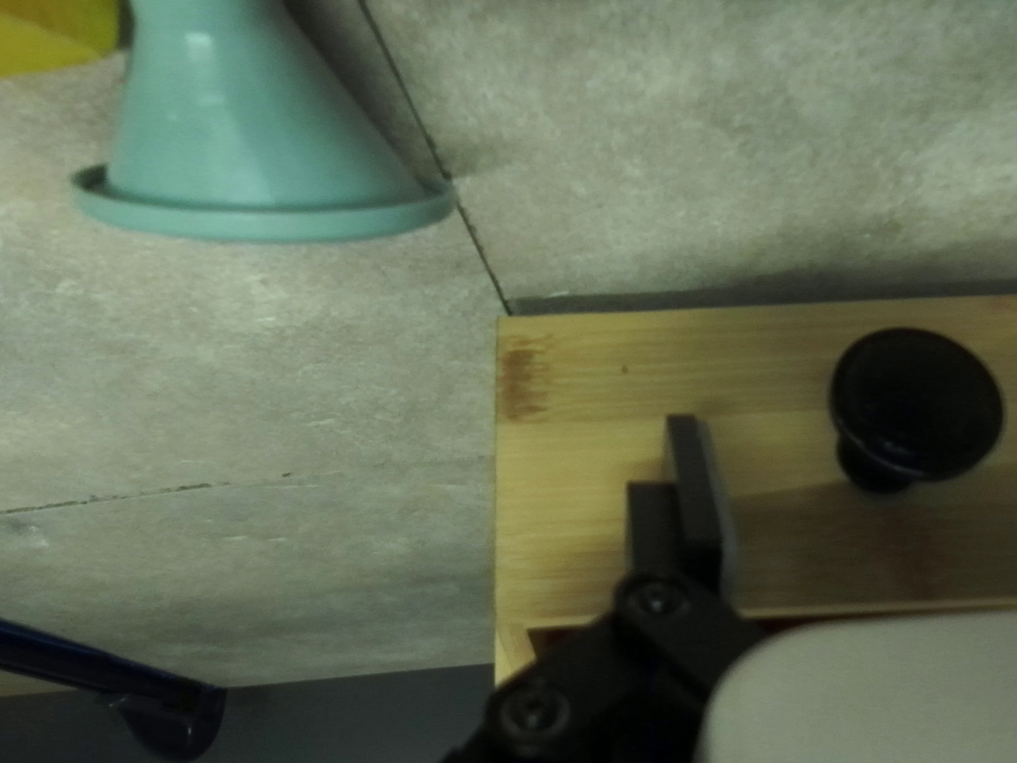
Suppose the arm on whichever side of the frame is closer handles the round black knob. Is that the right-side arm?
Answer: yes
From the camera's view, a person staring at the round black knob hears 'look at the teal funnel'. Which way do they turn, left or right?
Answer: left
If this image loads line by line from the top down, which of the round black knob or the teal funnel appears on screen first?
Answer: the teal funnel
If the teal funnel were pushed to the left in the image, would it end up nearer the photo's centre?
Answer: no
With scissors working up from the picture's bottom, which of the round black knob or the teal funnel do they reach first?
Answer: the round black knob
